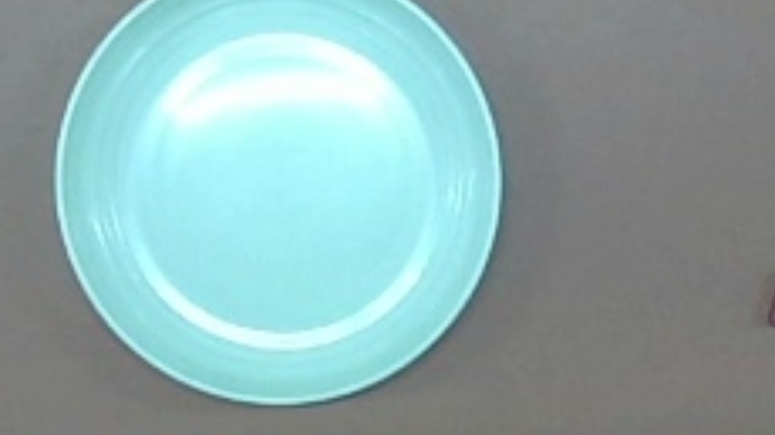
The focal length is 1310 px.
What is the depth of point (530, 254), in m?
0.611
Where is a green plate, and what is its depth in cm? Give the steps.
Location: (277, 180)
Endpoints: (55, 182), (503, 182)
Size in pixels = 503 − 55 = 448 px
True size ≈ 19.9 cm
Distance = focal length × true size ÷ size in pixels = 1310 × 19.9 ÷ 448 = 58.2 cm
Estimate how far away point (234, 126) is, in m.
0.595
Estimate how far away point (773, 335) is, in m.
0.617
